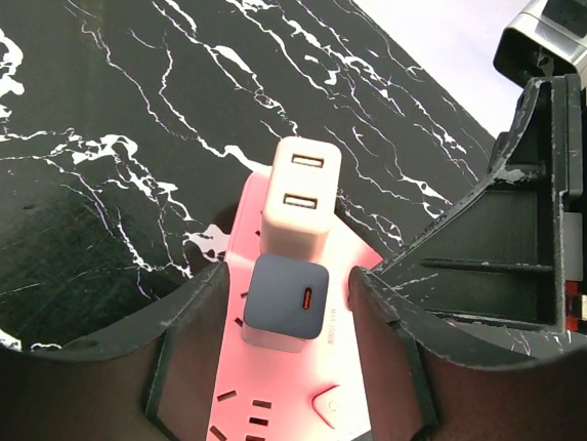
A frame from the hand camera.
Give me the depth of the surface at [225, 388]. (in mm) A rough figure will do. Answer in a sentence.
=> It's about 155 millimetres away.
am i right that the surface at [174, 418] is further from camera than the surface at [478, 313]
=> no
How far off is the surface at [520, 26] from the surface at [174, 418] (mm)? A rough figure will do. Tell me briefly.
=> approx 220 millimetres
